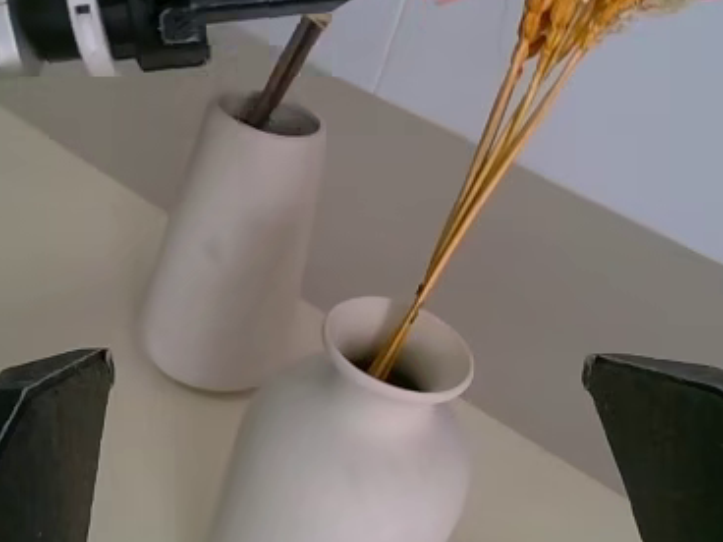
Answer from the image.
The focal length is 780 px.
[request] how much further back is the tapered vase at pixel (232,256) compared to the bottle vase at pixel (333,513)
[reply] 12.4 cm
[request] I want to know how far point (684,216) is from the camera.
[reply] 74.1 cm
[request] For point (8,26) and point (446,474), whose distance to the camera is larger?
[reply] point (8,26)
[request] Depth of point (348,413) from the viewer?
[reply] 22.8 cm
[request] How far from the camera would you say point (256,480) is?
[reply] 24.4 cm
[request] Along the viewing direction, how far away is point (278,376)?
[reply] 25.3 cm
[request] Please report the distance between the lens and point (175,381).
[reply] 39.4 cm
